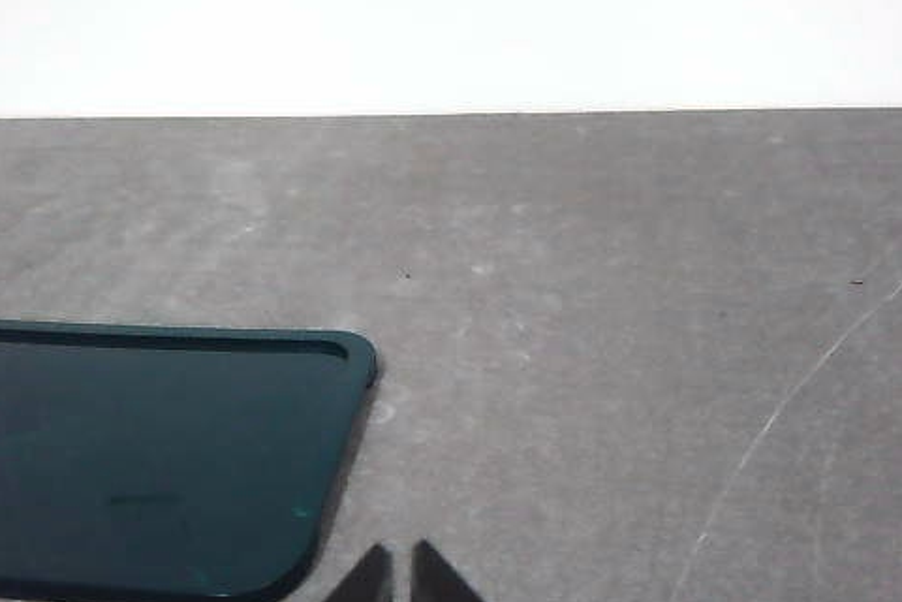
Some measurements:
<question>Say whether the arm needs to shift left or right to align with the dark tray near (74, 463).</question>
<answer>left</answer>
<question>how much further forward from fingertips to the dark tray
I need it in mm. Just the number.</question>
<answer>194</answer>
